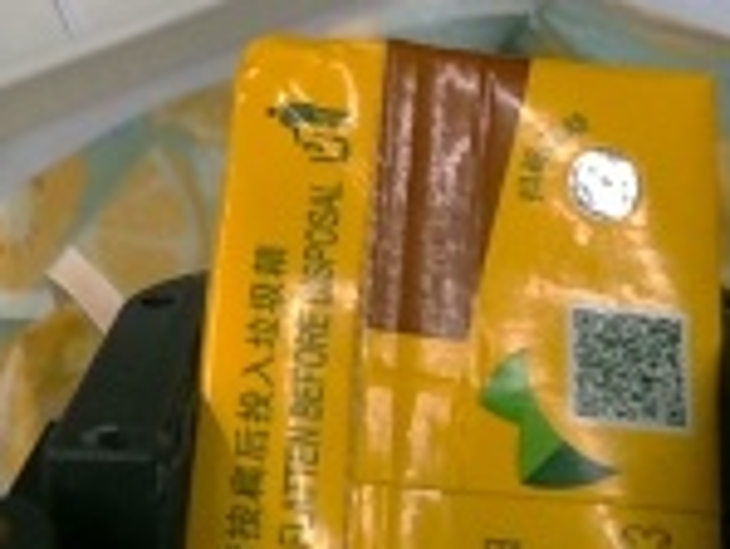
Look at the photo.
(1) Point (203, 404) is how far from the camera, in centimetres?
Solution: 8.1
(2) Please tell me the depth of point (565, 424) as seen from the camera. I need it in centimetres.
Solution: 8.1
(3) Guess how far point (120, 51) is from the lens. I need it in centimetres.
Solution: 25.9
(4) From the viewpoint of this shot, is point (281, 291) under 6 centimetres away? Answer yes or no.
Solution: no
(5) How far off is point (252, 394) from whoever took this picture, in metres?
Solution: 0.081
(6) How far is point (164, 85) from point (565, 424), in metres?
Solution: 0.227
